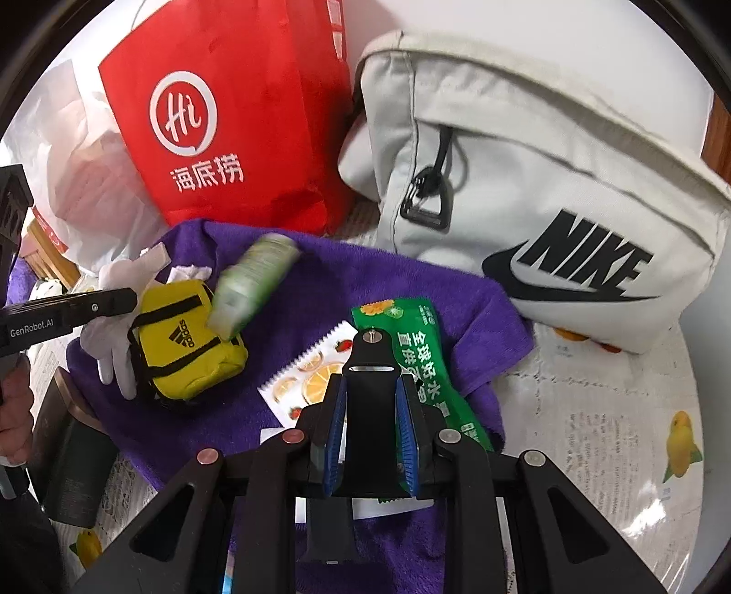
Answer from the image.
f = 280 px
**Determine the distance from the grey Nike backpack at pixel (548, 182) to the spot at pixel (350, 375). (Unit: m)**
0.143 meters.

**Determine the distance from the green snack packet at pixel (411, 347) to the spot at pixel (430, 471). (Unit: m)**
0.091 meters.

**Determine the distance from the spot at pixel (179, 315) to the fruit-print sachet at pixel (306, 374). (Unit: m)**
0.118 meters.

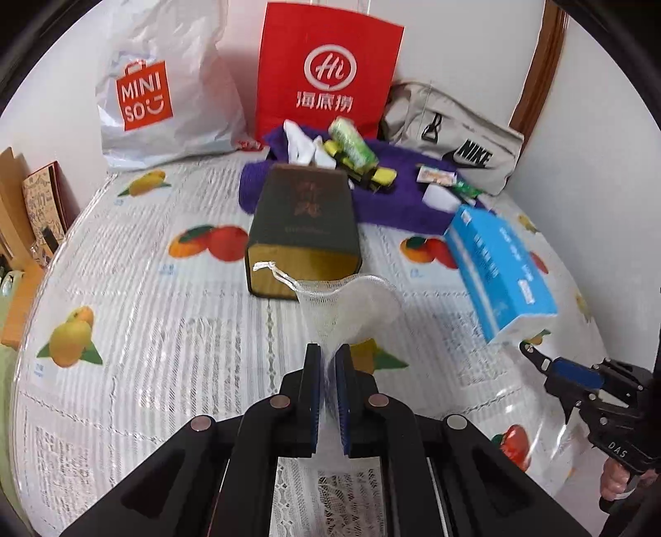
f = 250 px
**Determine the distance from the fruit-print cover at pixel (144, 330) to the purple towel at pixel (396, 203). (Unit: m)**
0.279 meters.

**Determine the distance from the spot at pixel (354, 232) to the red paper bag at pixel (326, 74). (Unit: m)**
0.328 meters.

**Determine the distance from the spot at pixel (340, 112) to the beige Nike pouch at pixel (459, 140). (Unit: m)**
0.233 meters.

